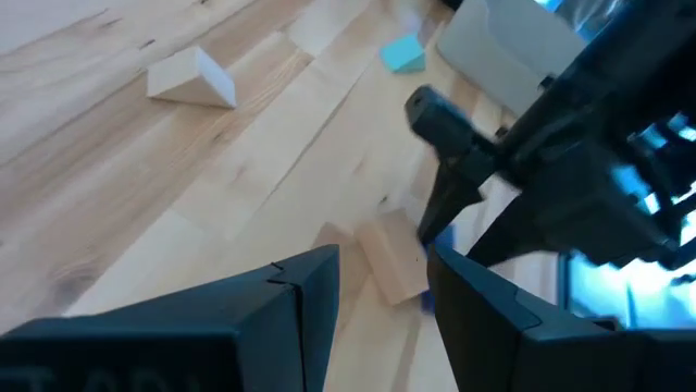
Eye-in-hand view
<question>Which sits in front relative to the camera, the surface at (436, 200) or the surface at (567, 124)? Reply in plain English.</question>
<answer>The surface at (567, 124) is in front.</answer>
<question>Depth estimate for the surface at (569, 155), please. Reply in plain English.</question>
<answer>Roughly 7.3 inches.</answer>
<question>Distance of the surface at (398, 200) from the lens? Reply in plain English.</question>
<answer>That's 11.8 inches.</answer>
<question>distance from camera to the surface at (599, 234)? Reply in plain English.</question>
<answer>Roughly 6.6 inches.</answer>
